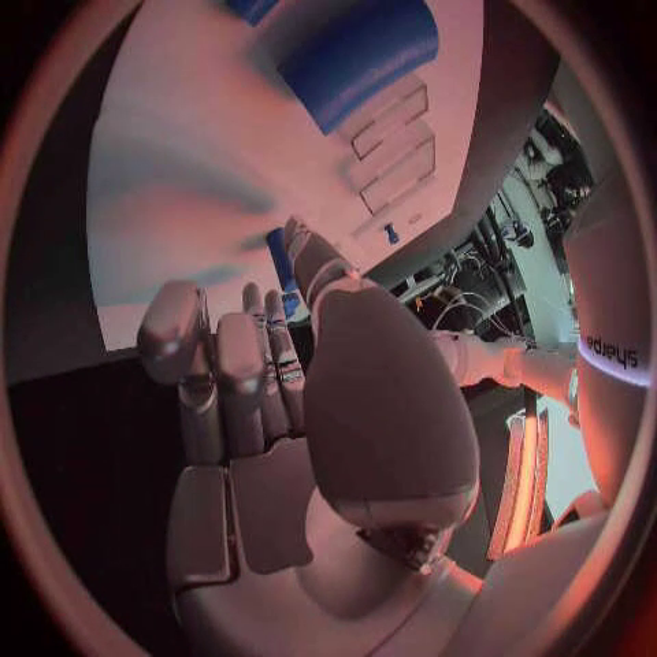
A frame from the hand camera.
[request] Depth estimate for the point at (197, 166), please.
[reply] Roughly 6.8 cm
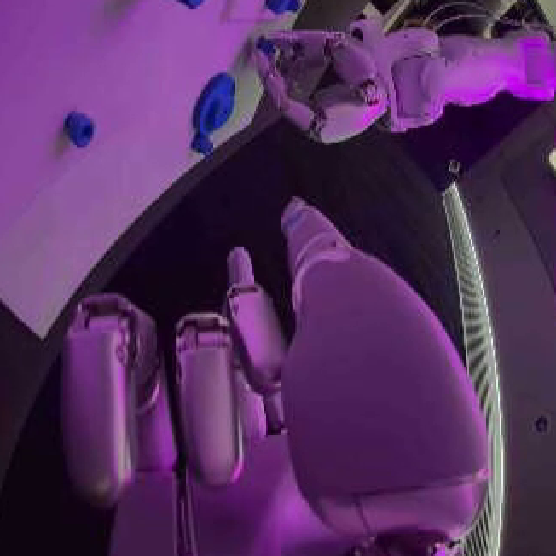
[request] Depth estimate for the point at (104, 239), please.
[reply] Roughly 19.6 cm
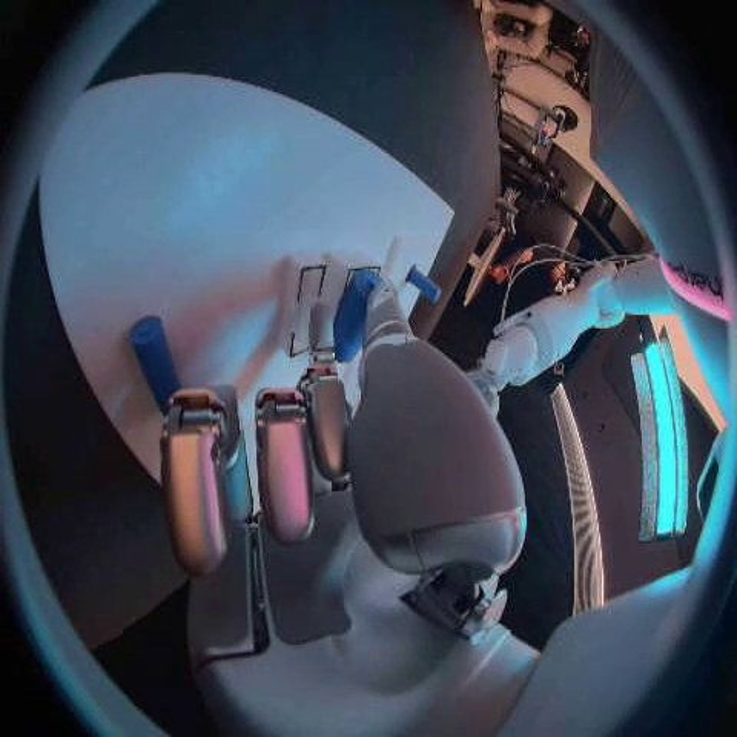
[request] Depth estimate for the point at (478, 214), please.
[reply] Roughly 41.0 cm
